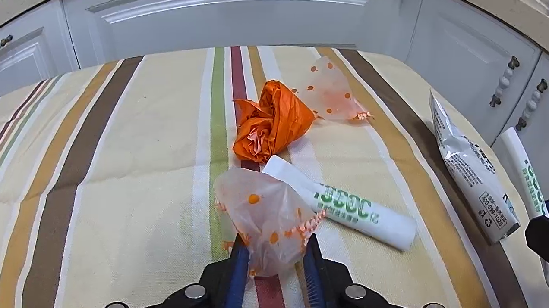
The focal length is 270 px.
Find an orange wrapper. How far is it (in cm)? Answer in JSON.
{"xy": [275, 122], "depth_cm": 15.7}
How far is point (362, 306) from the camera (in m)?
0.070
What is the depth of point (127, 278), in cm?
11.5
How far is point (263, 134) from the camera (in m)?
0.157
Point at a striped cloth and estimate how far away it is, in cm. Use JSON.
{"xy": [73, 194], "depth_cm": 14.4}
